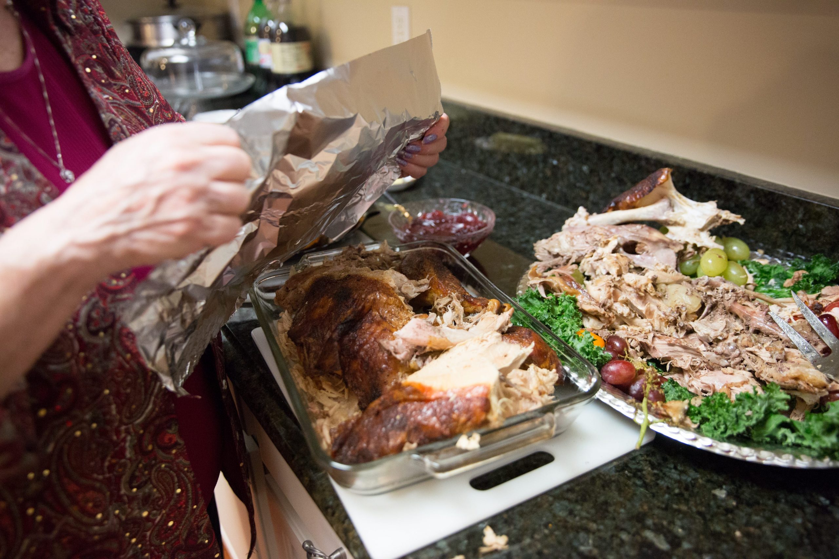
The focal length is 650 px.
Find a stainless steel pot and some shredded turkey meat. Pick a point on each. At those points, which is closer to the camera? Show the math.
Stainless steel pot: at (169, 28), depth: about 169.3 cm
Shredded turkey meat: at (670, 299), depth: about 73.7 cm
Compare the depths: 73.7 < 169.3
Closer to the camera: shredded turkey meat
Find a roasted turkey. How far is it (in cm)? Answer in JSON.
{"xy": [403, 354], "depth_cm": 57.1}
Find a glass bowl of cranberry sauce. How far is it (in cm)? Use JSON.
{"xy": [445, 222], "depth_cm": 91.9}
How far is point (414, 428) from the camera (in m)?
0.509
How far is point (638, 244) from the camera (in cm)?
80.8
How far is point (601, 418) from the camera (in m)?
0.620
